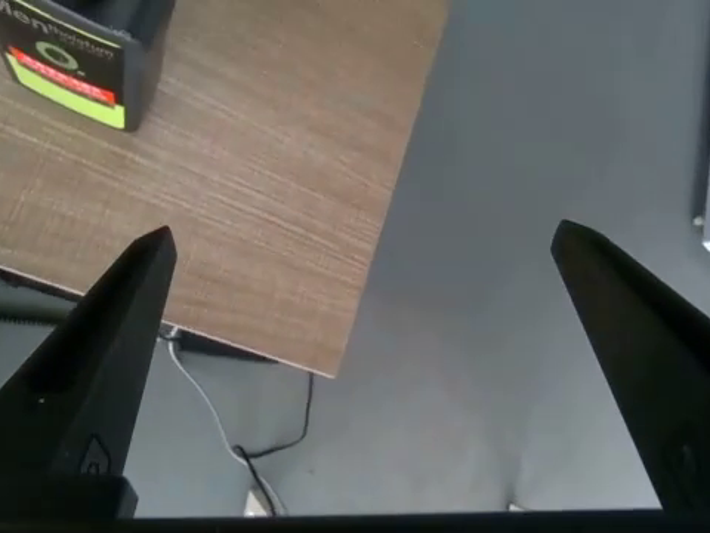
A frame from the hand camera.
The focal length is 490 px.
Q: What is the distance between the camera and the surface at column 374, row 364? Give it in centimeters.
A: 114.4 centimeters
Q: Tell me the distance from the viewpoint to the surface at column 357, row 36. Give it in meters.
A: 0.319 meters
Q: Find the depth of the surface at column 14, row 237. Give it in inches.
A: 8.8 inches
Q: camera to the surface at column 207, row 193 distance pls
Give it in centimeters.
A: 26.8 centimeters
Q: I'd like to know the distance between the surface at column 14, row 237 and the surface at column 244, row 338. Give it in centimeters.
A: 12.7 centimeters
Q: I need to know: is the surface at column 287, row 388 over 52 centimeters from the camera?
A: Yes
